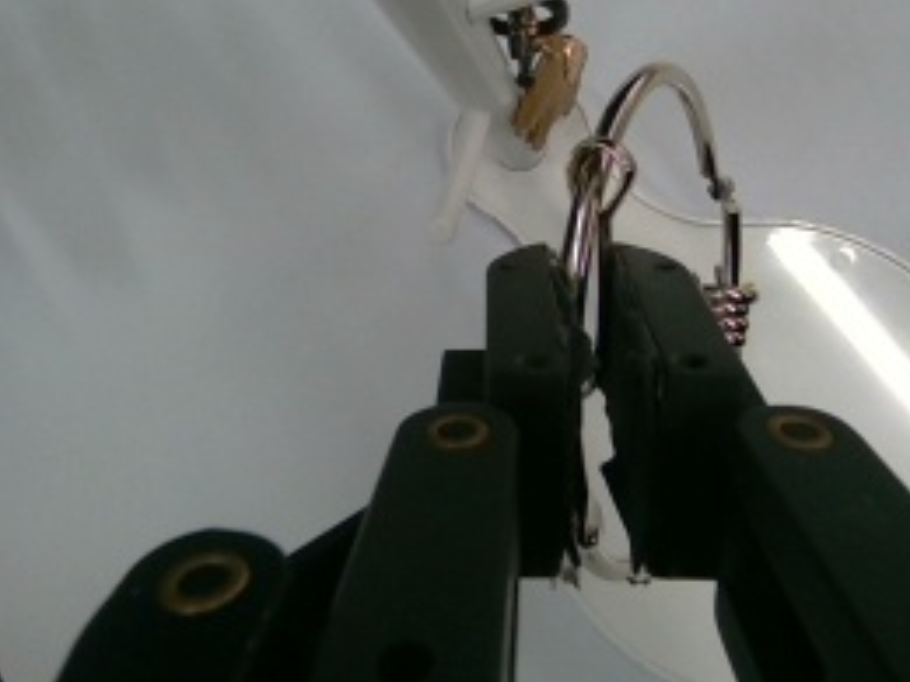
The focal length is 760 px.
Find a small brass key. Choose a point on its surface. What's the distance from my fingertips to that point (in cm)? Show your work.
Where the fingertips would meet: at (577, 309), depth ~ 11.2 cm
Small brass key: at (547, 103), depth ~ 23.6 cm
Forward = object depth - fingertip depth = 23.6 - 11.2 = 12.4 cm
Right of the fingertips ~ 0.1 cm
Down from the fingertips ~ -5.7 cm
Straight-line distance = sqrt(forward**2 + right**2 + down**2) = sqrt(12.4**2 + 0.1**2 + (-5.7)**2) = 13.6 cm
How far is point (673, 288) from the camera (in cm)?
10.0
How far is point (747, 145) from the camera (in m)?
0.290
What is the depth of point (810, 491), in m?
0.065
